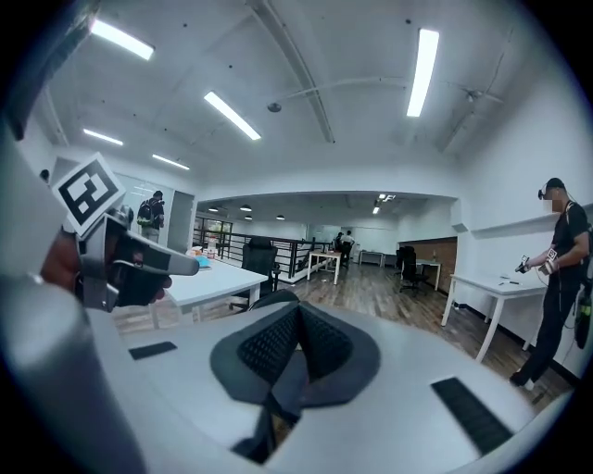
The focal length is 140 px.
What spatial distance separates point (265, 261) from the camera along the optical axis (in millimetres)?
1981

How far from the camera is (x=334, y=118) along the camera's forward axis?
2.36m

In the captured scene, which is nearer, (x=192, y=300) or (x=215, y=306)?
(x=192, y=300)

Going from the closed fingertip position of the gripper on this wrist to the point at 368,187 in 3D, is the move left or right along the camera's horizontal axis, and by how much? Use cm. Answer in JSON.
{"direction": "right", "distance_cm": 144.2}

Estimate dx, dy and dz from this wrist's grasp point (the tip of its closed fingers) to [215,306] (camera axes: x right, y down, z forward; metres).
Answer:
(-1.147, 0.964, 1.550)

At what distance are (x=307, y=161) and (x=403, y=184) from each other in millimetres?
2275

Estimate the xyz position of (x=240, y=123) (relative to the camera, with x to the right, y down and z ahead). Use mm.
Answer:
(-983, -1876, 1914)

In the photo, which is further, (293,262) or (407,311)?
(293,262)

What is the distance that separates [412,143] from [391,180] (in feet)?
3.66

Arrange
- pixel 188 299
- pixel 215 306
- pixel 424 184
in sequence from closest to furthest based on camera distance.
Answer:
pixel 188 299
pixel 215 306
pixel 424 184

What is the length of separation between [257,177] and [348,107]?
298.7cm

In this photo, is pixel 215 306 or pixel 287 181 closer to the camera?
pixel 215 306

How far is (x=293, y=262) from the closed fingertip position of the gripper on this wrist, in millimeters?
3242

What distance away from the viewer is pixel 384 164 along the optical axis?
2.53 meters

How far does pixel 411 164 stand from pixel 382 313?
2.93 meters

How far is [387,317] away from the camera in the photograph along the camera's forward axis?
172.3 centimetres

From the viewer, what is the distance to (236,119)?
181.9cm

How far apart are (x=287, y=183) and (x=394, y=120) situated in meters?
2.76

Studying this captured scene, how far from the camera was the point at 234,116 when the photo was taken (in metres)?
1.74

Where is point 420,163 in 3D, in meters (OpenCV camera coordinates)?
(2.533, -1.472, 2.184)

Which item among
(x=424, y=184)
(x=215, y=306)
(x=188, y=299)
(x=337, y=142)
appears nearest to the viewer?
(x=188, y=299)

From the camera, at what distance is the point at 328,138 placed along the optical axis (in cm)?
287.1

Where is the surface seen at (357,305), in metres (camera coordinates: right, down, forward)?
(1.027, 1.245, 2.194)

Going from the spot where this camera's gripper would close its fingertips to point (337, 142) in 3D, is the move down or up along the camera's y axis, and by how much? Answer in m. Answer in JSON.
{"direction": "up", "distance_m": 2.286}

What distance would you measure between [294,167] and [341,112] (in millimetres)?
1716

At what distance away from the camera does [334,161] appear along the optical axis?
3.01 metres

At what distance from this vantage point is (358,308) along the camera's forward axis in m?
2.05
